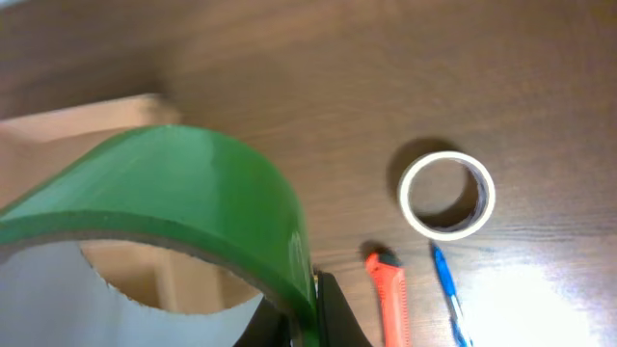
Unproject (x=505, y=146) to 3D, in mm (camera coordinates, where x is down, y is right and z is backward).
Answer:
(-28, 210, -327)

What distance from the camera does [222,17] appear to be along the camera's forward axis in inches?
14.49

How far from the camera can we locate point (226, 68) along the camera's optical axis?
1.219 ft

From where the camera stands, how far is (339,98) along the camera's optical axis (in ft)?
1.154

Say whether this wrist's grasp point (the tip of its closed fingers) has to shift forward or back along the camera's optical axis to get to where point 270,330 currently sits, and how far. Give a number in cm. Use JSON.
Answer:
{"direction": "back", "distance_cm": 3.4}

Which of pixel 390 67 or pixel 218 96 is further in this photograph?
pixel 218 96

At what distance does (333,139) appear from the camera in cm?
35.6

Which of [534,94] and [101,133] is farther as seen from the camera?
[101,133]

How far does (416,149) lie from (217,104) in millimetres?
238

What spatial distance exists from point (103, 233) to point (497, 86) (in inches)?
14.60

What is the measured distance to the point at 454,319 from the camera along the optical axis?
0.347m

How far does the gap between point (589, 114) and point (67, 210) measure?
42.2 centimetres

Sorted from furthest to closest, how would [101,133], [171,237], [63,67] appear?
[63,67] > [101,133] > [171,237]

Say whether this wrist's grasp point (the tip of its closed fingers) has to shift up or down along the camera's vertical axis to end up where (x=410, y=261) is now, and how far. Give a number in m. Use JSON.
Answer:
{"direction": "down", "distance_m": 0.066}

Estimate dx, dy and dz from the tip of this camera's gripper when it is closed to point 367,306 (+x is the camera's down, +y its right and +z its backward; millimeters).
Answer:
(122, 73, -269)

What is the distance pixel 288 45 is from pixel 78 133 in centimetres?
26.8

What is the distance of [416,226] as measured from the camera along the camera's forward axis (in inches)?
12.74

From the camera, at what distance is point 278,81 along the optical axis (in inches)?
14.25

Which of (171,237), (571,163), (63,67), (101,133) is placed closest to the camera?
(171,237)

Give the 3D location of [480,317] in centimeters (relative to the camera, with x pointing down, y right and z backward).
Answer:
(16.1, 19.4, -34.4)

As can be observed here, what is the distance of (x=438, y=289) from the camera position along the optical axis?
34.9 centimetres

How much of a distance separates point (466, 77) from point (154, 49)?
36.5 cm

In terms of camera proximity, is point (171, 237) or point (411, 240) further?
point (411, 240)

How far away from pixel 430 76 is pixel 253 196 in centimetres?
31.0

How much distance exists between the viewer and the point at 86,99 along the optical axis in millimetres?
406

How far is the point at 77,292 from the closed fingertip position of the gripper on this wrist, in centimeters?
8.1

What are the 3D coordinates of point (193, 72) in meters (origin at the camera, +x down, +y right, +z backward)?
(-0.121, -0.137, -0.379)
